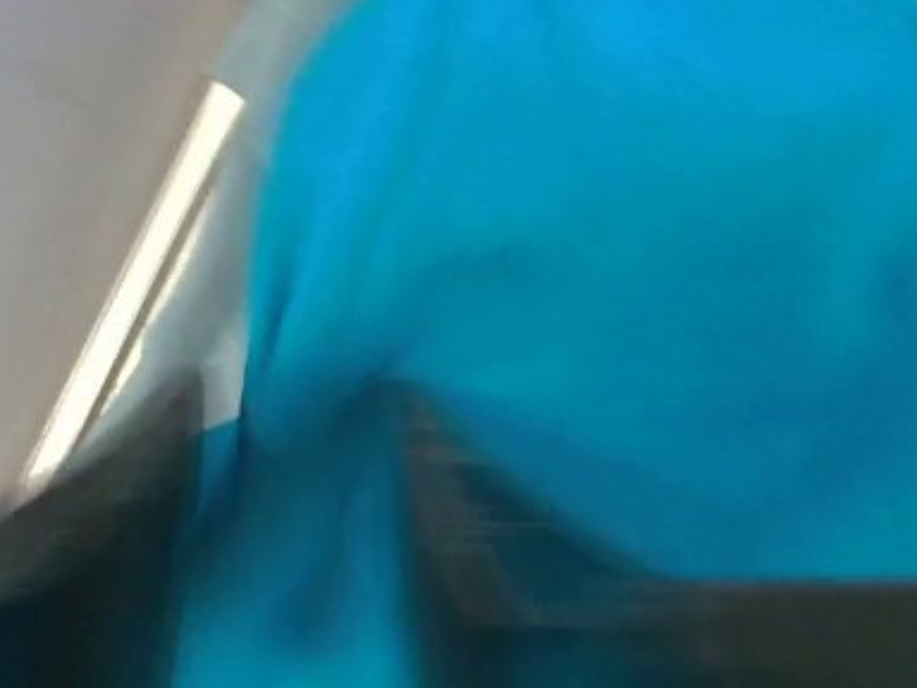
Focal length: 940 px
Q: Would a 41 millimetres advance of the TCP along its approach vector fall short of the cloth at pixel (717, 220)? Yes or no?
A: Yes.
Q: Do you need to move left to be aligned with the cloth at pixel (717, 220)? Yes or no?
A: No.
